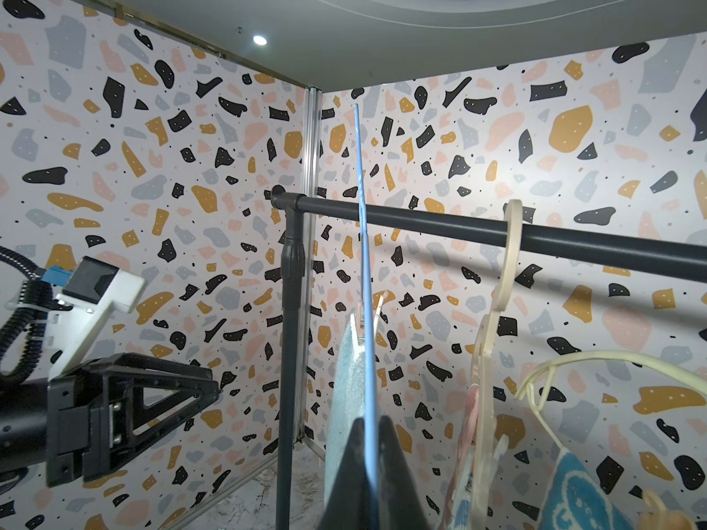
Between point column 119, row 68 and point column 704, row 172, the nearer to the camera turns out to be point column 704, row 172.
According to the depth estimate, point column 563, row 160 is 45.5 centimetres from the camera.
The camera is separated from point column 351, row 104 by 72.2 centimetres.
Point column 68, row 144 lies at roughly 51.4 centimetres from the camera.
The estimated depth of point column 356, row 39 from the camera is 49.7 centimetres.
